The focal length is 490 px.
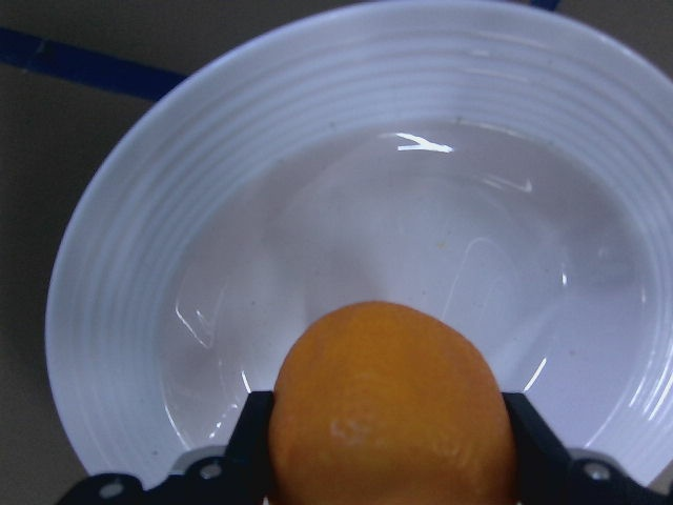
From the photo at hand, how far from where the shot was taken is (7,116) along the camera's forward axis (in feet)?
0.488

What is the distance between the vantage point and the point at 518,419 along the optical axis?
0.133 m

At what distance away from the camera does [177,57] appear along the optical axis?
14.7cm

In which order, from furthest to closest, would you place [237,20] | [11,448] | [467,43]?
[11,448] → [237,20] → [467,43]

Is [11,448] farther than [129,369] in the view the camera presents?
Yes

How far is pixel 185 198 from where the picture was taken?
0.133 m

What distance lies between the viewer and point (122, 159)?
0.401ft

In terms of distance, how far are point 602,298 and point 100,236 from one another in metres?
0.163

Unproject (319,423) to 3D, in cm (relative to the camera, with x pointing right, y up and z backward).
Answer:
(-0.5, -4.3, -12.4)

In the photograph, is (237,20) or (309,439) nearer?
(309,439)

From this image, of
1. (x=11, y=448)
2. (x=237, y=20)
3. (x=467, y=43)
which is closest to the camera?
(x=467, y=43)

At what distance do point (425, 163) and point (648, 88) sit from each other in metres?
0.062

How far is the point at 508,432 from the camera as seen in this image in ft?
0.421

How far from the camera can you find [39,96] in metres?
0.147

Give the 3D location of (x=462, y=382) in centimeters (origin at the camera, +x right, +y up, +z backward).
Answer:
(3.3, -3.4, -13.0)

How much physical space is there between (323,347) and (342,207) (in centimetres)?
4.6

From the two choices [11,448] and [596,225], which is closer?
[596,225]

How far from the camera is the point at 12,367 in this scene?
18.4 centimetres

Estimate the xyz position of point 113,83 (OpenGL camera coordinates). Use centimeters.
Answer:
(-6.9, 5.2, -14.8)

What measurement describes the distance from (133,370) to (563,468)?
0.124 meters

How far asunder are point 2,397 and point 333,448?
0.482 feet

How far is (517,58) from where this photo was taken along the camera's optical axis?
12.7 cm

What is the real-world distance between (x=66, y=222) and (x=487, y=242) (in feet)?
0.472
